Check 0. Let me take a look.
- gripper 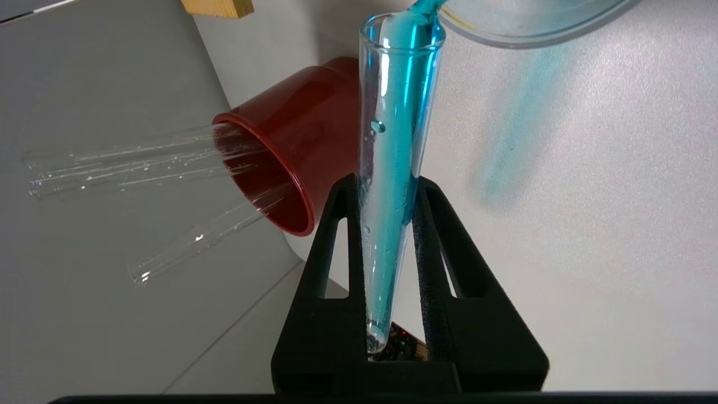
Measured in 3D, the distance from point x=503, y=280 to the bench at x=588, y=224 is 9.0 cm.
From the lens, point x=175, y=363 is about 47.3 cm away.
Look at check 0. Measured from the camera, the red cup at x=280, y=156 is 17.1 cm away.
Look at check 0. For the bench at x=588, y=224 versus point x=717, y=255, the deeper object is the bench at x=588, y=224.
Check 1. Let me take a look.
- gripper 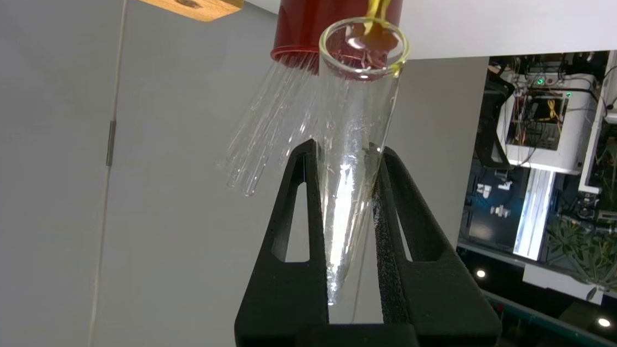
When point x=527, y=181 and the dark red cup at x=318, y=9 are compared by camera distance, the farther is point x=527, y=181.
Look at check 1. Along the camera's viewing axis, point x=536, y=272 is 308.5 cm out.
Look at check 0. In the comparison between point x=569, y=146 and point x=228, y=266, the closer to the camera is point x=569, y=146.
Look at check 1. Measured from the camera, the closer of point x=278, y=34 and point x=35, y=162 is point x=278, y=34.
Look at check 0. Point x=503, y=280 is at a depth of 26.4 cm.
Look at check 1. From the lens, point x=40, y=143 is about 30.7 cm away.
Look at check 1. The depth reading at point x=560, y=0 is 27.6 cm.
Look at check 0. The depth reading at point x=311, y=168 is 18.0 cm.
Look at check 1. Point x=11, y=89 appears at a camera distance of 28.6 cm.
